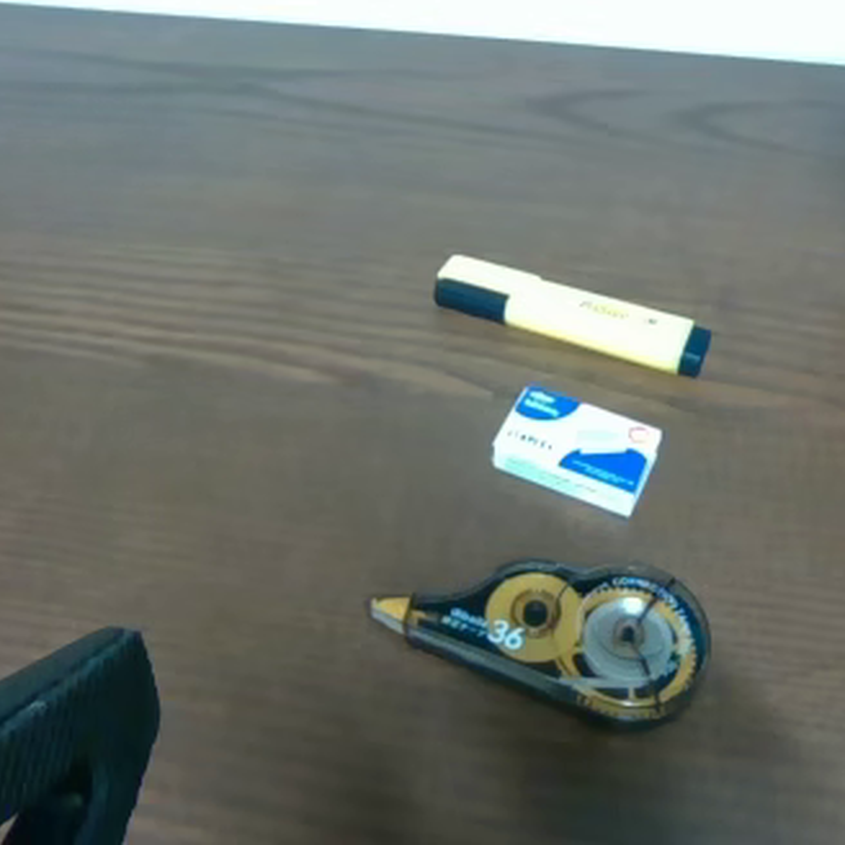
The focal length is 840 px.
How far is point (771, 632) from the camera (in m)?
0.26
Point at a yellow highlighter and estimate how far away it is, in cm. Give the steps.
Location: (483, 289)
Edges: (436, 275), (704, 353)
Size in the image = √((704 - 436)² + (353 - 275)²) = 279 px
Actual size ≈ 11.6 cm
Distance from the camera = focal length · actual size / size in the image = 840 · 11.6 / 279 = 34.9 cm
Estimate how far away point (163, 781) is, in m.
0.22
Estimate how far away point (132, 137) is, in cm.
46.0
